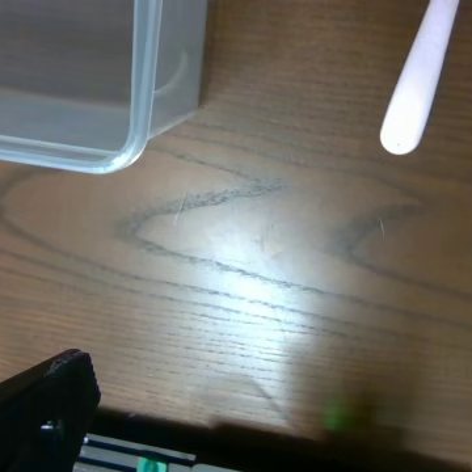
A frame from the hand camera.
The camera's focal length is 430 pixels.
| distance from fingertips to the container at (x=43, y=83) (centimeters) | 24.2 |
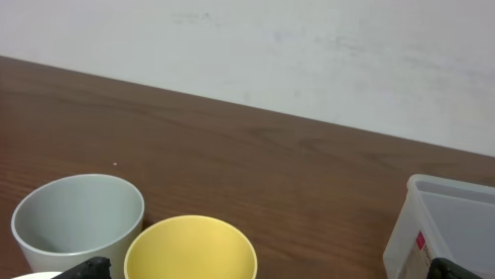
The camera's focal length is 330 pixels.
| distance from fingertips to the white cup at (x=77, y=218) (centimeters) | 21.3 |
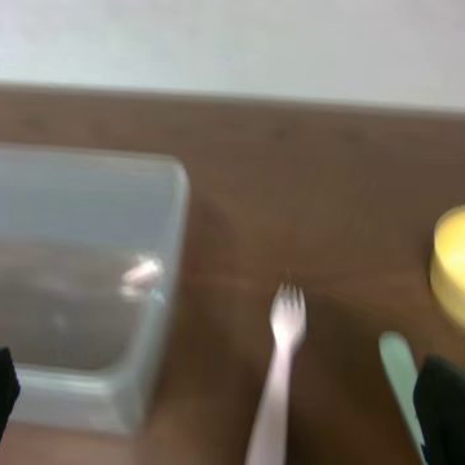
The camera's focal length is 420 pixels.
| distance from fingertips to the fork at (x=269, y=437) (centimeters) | 20.5 |
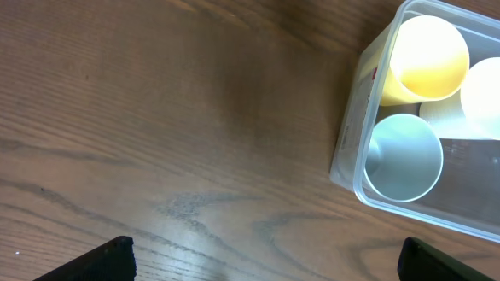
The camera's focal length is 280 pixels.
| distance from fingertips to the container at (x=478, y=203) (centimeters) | 36.6 |
